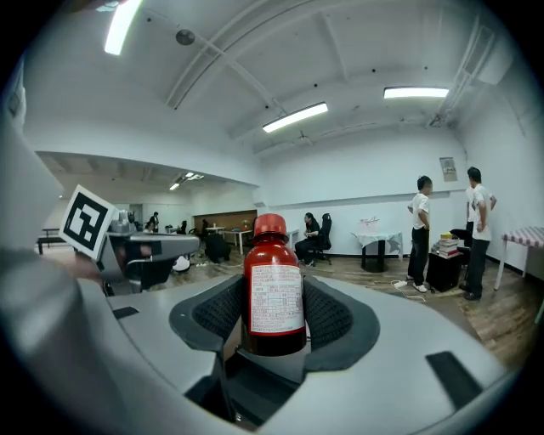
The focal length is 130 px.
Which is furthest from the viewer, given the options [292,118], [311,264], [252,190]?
[252,190]

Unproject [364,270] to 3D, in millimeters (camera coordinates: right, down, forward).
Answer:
(1918, 1200, 2262)

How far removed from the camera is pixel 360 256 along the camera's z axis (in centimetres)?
295.2

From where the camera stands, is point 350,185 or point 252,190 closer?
point 350,185

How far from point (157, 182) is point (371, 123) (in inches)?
374.92

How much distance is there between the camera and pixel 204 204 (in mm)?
6738

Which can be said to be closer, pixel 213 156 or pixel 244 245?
pixel 213 156

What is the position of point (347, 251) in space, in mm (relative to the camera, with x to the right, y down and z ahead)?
(2008, 1012, 3152)

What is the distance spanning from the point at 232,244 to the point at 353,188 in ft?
16.72

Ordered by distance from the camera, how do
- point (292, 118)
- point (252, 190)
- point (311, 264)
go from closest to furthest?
point (292, 118) < point (311, 264) < point (252, 190)

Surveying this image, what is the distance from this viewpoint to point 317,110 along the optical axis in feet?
6.03

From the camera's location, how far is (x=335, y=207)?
10.856 feet

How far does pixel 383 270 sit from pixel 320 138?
3.67m

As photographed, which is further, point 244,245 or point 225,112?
point 244,245

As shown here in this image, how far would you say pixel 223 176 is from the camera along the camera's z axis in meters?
3.06

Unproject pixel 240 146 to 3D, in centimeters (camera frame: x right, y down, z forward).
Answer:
(-97.6, -203.6, 357.1)

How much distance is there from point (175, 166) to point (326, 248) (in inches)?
148.42

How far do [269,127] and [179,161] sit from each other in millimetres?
1921

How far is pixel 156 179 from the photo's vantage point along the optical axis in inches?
221.90

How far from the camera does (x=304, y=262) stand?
3160 millimetres

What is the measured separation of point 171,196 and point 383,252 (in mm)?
9358

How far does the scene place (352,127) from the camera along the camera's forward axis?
8.384 feet

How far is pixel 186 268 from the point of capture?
2540 millimetres
